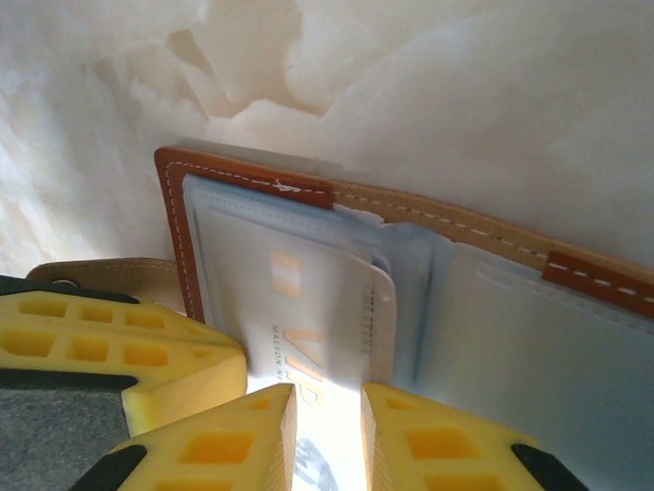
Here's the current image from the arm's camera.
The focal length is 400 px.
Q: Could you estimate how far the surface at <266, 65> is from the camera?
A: 86 millimeters.
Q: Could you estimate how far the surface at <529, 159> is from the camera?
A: 66 millimeters.
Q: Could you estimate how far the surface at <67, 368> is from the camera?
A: 81 millimeters.
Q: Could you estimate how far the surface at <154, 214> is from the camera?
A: 133 millimeters.
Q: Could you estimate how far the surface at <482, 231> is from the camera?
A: 73 millimeters.
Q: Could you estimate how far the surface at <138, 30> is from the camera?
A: 101 millimeters.
